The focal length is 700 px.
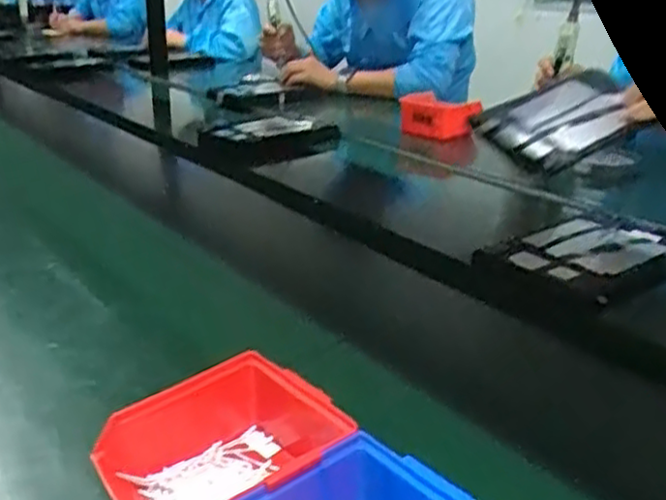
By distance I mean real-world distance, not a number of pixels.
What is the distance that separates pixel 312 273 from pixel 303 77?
1.621 feet

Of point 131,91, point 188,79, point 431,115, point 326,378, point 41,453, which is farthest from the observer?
point 188,79

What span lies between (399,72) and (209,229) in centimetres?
57.6

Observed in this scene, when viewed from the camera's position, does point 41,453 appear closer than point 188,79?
Yes

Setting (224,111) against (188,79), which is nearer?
(224,111)

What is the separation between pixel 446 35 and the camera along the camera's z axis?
1540mm

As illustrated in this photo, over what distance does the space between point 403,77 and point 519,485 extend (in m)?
1.173

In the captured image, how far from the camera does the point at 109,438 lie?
1.442ft

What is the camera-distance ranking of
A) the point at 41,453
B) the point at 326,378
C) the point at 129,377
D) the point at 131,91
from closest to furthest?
the point at 41,453, the point at 129,377, the point at 326,378, the point at 131,91

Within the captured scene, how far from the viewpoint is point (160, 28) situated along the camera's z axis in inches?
60.88

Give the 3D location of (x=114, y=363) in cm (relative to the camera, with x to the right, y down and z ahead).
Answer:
(-18.9, 9.9, 59.4)

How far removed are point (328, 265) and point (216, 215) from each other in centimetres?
24.4

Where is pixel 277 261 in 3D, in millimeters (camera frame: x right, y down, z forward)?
(-112, 22, 1393)

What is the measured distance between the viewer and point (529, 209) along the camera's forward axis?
47.76 inches

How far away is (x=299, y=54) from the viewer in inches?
64.55

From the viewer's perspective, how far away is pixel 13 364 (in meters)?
0.609

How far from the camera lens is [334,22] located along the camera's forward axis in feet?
5.541

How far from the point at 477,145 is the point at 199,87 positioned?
38.57 inches

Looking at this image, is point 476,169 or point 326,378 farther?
point 476,169

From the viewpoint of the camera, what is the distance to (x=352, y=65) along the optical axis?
179.0 cm

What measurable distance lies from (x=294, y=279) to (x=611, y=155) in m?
0.631

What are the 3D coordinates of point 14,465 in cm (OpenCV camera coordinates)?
(-23.0, 15.5, 48.9)

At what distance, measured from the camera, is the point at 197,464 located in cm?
47.5
